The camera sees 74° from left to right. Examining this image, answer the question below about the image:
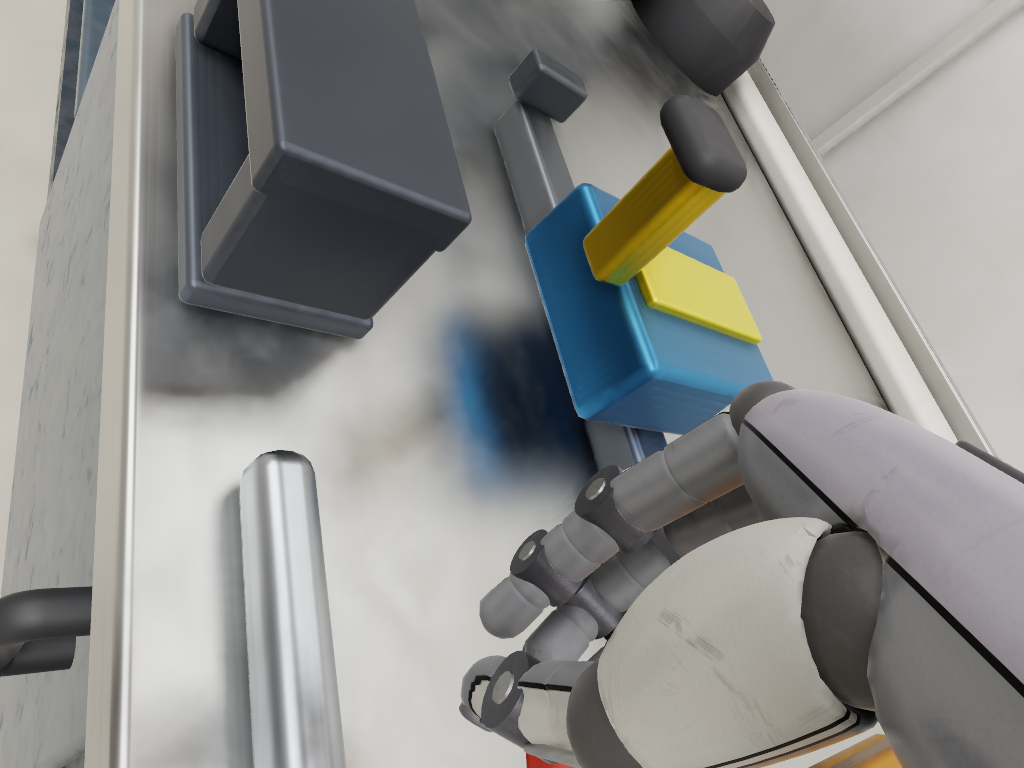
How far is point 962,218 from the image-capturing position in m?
1.38

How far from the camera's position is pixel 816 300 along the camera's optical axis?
733mm

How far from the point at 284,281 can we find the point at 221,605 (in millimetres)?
104

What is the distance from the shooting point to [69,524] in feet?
1.83

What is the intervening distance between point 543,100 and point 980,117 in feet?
4.57

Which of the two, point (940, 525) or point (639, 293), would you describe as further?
point (639, 293)

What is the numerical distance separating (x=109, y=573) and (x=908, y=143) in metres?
1.72

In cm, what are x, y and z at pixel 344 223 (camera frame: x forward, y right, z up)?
(21.1, -5.2, 5.0)

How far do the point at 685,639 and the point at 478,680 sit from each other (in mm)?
68

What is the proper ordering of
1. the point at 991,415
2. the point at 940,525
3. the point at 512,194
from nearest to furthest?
the point at 940,525
the point at 512,194
the point at 991,415

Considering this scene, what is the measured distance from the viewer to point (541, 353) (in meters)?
0.35

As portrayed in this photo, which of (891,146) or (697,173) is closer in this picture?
(697,173)

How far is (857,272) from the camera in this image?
79.1 centimetres

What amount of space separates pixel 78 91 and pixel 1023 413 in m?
1.69

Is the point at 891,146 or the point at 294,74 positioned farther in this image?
the point at 891,146

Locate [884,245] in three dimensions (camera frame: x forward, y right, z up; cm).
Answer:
(149.0, 81.3, 30.2)

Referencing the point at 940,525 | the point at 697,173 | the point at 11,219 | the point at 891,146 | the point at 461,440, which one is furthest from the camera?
the point at 891,146

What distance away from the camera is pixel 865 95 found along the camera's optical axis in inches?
61.75

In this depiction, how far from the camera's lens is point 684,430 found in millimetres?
332

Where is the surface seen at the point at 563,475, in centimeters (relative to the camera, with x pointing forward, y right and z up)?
(31.5, 2.4, -4.2)

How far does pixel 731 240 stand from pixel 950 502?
2.015 ft

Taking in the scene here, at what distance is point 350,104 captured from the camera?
0.21 m

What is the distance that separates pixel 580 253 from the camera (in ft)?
0.99
